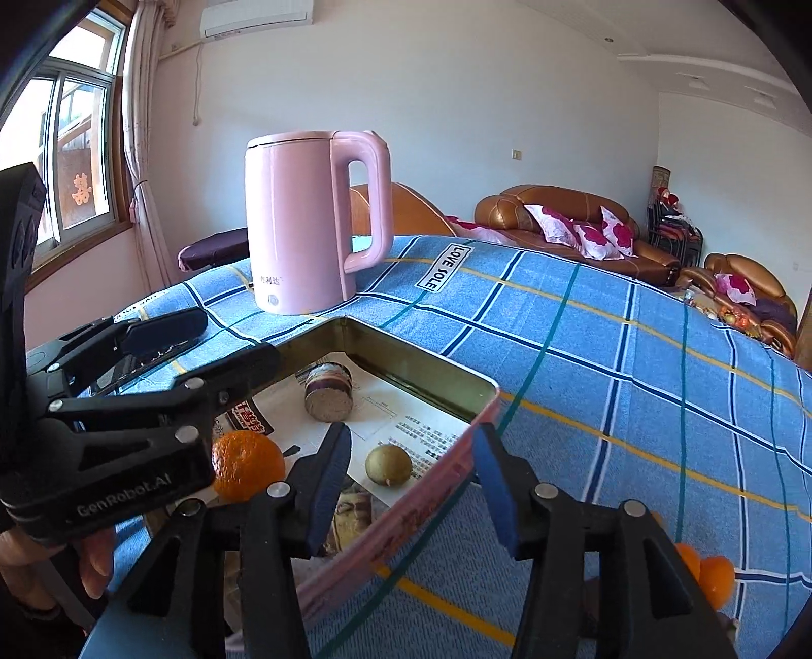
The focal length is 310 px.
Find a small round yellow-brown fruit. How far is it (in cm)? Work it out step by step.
Pixel: (387, 463)
Edge pixels: (365, 459), (411, 471)
Size in pixels = √((411 - 365)² + (471 - 459)²) = 48 px
Real size ≈ 2.6 cm
Depth = focal length × real size / size in pixels = 310 × 2.6 / 48 = 16.8 cm
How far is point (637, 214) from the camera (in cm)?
287.3
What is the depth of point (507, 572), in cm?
12.3
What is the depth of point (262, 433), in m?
0.199
